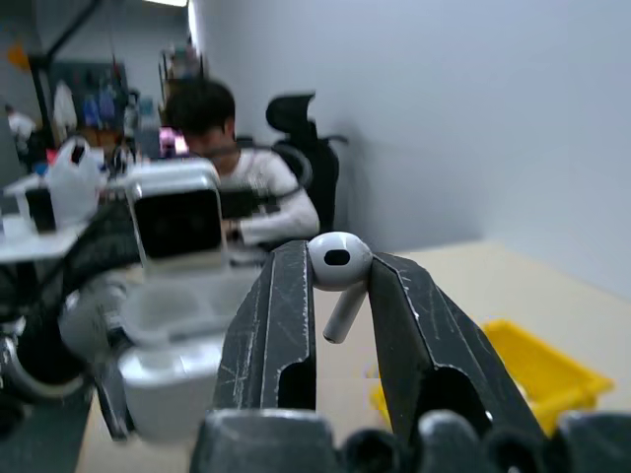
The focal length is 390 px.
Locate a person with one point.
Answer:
(232, 159)

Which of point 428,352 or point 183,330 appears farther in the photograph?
point 183,330

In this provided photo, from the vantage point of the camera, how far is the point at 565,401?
33.8 cm

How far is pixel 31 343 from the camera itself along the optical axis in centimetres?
28.2

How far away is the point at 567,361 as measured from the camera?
0.373 m

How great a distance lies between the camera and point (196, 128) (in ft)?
3.304

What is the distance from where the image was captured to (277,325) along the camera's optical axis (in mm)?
64

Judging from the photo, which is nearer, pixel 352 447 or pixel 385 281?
pixel 352 447

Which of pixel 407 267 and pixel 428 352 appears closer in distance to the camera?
pixel 428 352

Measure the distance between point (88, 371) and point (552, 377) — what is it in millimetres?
425

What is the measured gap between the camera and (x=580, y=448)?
0.047 m

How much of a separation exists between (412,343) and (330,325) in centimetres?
5.8

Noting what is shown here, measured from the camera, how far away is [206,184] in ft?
0.626

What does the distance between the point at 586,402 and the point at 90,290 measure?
0.422 metres

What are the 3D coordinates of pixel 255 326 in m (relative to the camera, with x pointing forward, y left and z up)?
(0.064, 0.009, -0.015)

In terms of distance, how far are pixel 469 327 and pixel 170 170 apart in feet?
0.556

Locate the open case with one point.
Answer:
(169, 330)

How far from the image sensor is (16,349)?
282 millimetres

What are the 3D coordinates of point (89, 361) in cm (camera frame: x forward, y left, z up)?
(28.9, 16.6, -9.3)
